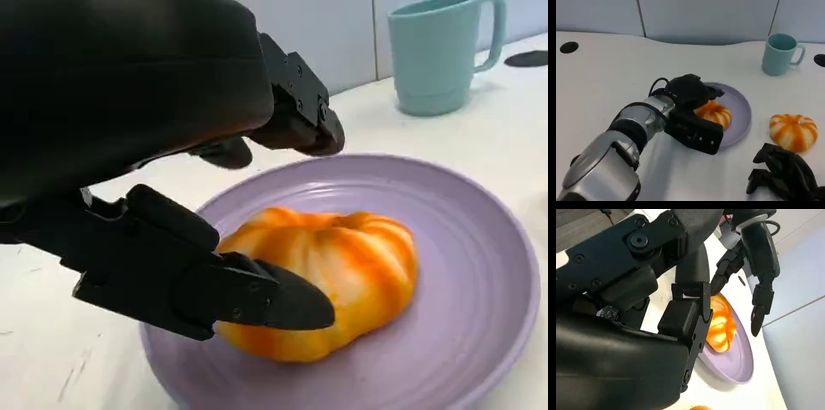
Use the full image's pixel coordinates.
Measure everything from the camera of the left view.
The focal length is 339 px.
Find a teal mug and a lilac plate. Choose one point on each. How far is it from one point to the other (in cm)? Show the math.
Teal mug: pixel (441, 52), depth ≈ 28.6 cm
Lilac plate: pixel (479, 291), depth ≈ 15.5 cm
Gap across the image ≈ 17.8 cm
Depth gap = 28.6 − 15.5 = 13.1 cm
Total distance = √(gap across the image² + depth gap²) = √(17.8² + 13.1²) = 22.1 cm
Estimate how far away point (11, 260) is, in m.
0.287
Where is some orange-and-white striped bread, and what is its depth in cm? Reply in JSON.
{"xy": [330, 273], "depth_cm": 14.2}
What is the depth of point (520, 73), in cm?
35.9
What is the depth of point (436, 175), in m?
0.207
